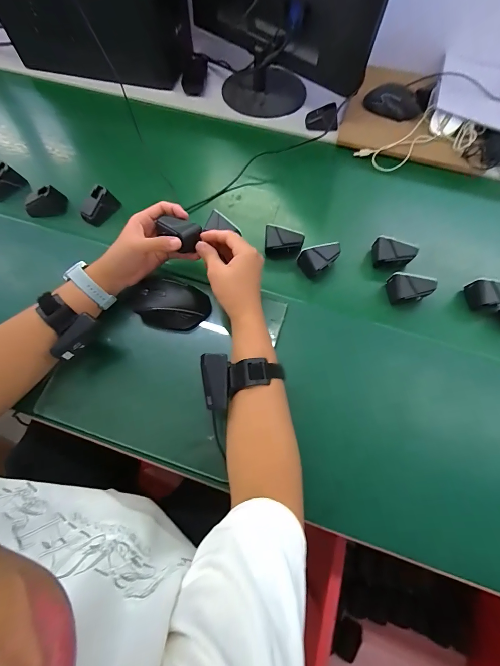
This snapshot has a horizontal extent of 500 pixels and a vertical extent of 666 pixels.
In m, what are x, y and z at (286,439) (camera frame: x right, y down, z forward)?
(0.044, 0.128, 0.375)

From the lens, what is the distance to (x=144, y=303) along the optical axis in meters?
0.462

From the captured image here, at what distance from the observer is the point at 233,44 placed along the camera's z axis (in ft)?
2.296

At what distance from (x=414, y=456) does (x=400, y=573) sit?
1.107ft

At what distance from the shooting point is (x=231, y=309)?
0.412 m

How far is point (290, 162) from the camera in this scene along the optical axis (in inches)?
24.35

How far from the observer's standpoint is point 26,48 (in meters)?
0.769

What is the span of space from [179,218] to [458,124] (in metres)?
0.606

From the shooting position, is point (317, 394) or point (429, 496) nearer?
point (429, 496)

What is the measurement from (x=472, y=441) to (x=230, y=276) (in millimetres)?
499

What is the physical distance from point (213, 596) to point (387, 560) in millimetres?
675

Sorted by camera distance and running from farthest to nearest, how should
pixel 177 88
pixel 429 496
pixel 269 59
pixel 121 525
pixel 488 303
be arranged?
pixel 177 88 > pixel 269 59 > pixel 429 496 > pixel 488 303 > pixel 121 525

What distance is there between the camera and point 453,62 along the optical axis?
27.48 inches

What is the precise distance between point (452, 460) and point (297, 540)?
1.287ft

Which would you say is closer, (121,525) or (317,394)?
(121,525)

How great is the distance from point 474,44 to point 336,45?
1.216ft

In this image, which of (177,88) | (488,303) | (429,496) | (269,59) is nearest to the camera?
(488,303)

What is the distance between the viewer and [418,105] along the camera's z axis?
66.2cm

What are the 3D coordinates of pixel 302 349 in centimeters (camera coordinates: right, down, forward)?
(11.8, 3.6, 69.2)

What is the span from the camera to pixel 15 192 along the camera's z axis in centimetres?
61.5

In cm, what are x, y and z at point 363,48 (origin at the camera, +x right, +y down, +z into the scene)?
(19.9, -50.0, 54.7)

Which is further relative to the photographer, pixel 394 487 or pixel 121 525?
pixel 394 487

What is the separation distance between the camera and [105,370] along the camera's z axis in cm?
51.0
